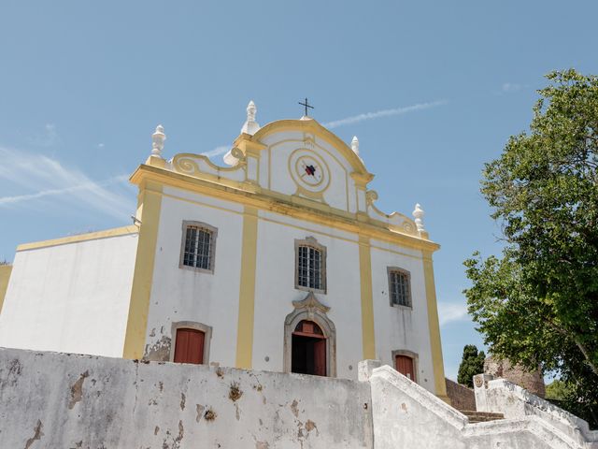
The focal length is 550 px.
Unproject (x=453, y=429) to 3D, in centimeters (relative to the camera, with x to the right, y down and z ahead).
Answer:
(242, 321, 863)

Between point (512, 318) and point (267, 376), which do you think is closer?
point (267, 376)

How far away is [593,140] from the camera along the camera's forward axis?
12234mm

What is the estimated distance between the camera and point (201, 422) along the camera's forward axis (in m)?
8.22

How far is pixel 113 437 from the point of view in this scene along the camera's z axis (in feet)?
24.5

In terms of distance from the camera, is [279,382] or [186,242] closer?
[279,382]

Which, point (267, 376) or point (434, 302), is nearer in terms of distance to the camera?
point (267, 376)

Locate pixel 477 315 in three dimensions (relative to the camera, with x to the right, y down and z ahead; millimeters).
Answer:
(4170, 2123, 12859)

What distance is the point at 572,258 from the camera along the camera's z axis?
11852mm

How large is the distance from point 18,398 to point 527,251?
1047cm

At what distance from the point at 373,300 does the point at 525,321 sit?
566 centimetres

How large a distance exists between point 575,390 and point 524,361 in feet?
13.1

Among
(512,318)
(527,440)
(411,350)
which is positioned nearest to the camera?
(527,440)

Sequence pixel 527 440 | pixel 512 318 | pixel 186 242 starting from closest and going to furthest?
pixel 527 440 < pixel 512 318 < pixel 186 242

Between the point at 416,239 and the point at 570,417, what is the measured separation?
9.00 metres

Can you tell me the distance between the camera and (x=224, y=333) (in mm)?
14000

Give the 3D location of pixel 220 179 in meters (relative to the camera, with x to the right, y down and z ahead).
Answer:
(-2.25, -1.31, 15.90)

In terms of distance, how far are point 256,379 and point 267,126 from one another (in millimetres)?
10046

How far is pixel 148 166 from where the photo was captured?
14453 mm

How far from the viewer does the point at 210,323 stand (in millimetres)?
13891

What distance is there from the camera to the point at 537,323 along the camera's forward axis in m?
12.2

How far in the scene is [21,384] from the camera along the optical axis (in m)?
7.09

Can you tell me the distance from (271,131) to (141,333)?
766cm
